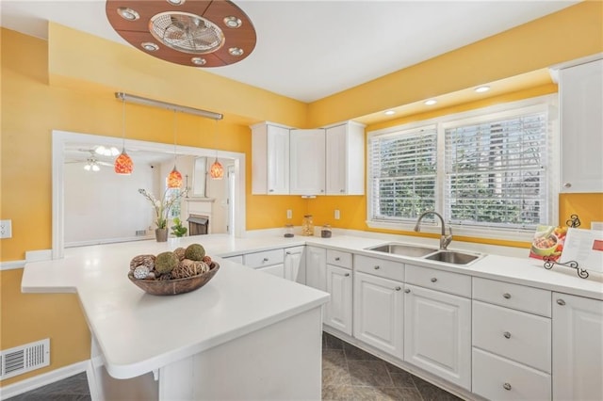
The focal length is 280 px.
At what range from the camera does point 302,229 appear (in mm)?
3705

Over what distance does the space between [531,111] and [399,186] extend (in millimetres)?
1252

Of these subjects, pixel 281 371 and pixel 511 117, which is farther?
pixel 511 117

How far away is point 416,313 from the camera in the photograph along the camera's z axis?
2.14m

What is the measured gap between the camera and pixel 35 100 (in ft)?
6.98

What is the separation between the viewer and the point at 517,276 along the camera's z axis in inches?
67.2

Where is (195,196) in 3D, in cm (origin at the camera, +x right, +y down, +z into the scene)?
(-203, -8, 531)

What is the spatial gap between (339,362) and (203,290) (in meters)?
1.65

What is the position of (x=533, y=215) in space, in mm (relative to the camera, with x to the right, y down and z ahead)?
(1817, 114, 2168)

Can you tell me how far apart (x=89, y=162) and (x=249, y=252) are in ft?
14.8

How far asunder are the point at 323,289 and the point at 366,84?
87.4 inches

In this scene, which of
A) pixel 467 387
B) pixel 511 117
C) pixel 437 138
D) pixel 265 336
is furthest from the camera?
pixel 437 138

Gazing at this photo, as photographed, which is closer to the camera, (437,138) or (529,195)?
(529,195)

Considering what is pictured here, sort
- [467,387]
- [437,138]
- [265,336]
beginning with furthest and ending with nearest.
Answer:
[437,138] > [467,387] > [265,336]

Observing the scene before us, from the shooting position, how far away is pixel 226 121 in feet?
10.4

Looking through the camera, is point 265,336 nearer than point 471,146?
Yes

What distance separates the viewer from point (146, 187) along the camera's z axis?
620 centimetres

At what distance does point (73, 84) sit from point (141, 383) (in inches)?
87.2

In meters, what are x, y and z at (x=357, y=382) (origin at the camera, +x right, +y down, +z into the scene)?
(0.44, 1.43, 2.17)

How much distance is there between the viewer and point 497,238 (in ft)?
7.56

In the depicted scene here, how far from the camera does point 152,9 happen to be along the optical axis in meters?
1.02

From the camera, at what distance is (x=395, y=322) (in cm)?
227

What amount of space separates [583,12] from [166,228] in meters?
3.75
